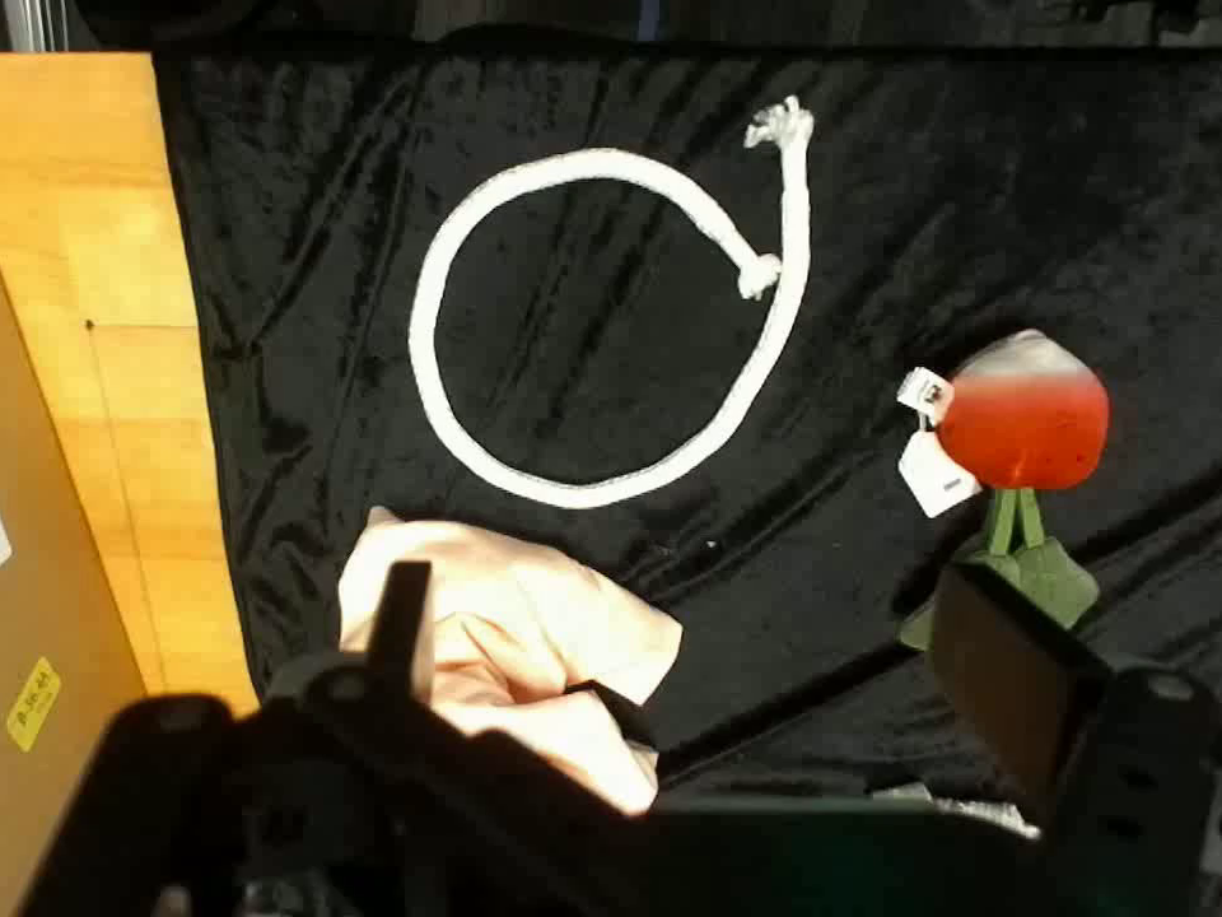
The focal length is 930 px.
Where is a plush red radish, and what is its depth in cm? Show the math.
Position in the image: (1030, 412)
Edge pixels: (959, 371), (1095, 466)
Span in the image = √((1095 − 959)² + (466 − 371)²) = 166 px
True span ≈ 7.8 cm
Distance = focal length × true span / span in the image = 930 × 7.8 / 166 = 43.7 cm
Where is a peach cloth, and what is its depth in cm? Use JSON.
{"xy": [537, 628], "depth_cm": 54.0}
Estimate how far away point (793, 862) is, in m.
0.088
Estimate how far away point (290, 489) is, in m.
0.570
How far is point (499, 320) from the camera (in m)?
0.518
